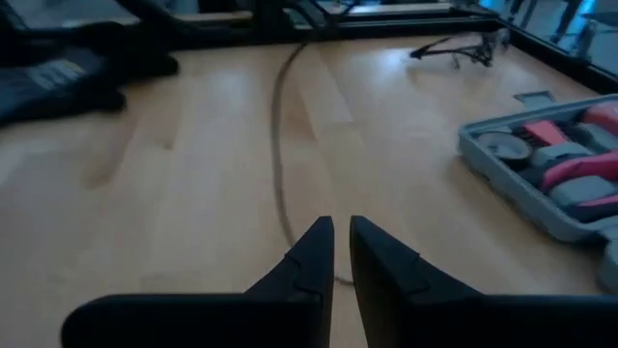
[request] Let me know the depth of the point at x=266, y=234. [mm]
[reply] 214mm
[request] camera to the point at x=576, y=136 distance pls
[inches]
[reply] 10.8in
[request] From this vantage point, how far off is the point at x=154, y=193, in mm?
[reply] 242mm
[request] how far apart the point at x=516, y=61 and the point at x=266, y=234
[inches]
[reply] 17.3in
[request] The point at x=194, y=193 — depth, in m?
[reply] 0.242m
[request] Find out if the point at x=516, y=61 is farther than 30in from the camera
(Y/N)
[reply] N
